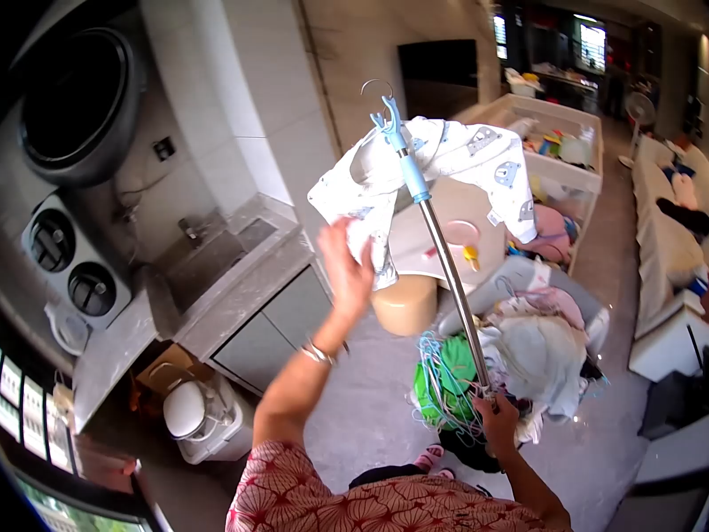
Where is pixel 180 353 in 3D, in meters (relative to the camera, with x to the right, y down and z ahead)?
(-0.734, 0.359, 0.928)

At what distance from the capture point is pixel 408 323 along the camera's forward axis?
1420mm

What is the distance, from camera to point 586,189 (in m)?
1.351

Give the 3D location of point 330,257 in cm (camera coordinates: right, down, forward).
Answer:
(-3.2, -1.1, 36.7)

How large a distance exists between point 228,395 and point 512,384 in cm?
117.1

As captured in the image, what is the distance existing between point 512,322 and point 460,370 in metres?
0.218

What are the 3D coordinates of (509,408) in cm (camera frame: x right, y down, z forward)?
(26.1, 24.8, 36.8)

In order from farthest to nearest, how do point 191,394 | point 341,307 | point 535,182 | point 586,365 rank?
point 535,182, point 191,394, point 586,365, point 341,307

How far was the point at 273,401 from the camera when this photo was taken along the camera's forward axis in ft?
1.042

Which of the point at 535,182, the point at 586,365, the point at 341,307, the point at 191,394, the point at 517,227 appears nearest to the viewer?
the point at 341,307

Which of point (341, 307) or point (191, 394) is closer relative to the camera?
point (341, 307)

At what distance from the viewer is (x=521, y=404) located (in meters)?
0.684

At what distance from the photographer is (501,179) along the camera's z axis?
0.398 m

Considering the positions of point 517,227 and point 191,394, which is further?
point 191,394

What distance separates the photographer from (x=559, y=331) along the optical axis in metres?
0.549

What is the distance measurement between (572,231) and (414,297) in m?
1.064

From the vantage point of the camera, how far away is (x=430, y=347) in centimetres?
80.9

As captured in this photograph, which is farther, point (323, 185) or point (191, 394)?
point (191, 394)

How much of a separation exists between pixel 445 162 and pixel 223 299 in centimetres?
90.7

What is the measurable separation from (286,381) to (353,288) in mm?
154

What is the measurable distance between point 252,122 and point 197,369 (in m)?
1.032

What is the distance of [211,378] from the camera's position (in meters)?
1.106

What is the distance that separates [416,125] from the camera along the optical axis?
36.9cm
